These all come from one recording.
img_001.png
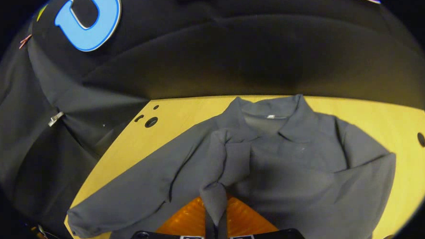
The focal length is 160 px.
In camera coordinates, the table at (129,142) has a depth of 48.0 cm.
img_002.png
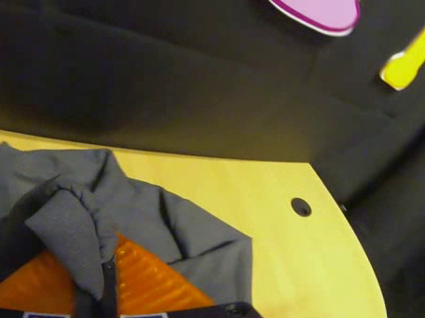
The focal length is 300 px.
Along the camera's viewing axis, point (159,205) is 42.4 cm out.
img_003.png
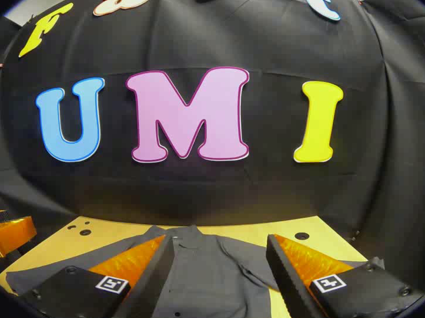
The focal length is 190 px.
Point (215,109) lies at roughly 51.0 cm from the camera.
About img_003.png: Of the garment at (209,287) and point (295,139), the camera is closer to the garment at (209,287).
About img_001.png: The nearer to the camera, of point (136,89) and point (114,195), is point (114,195).
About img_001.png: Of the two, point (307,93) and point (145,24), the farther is point (307,93).
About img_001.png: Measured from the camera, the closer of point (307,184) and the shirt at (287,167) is point (307,184).
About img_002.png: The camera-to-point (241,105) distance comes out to 38.9 cm.
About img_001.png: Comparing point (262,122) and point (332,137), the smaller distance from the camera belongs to point (332,137).
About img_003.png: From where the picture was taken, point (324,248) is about 47.7 cm away.
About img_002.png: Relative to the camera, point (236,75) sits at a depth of 33.0 cm.
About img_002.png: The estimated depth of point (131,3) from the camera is 20.7 cm.
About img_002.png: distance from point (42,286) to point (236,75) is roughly 30.2 cm
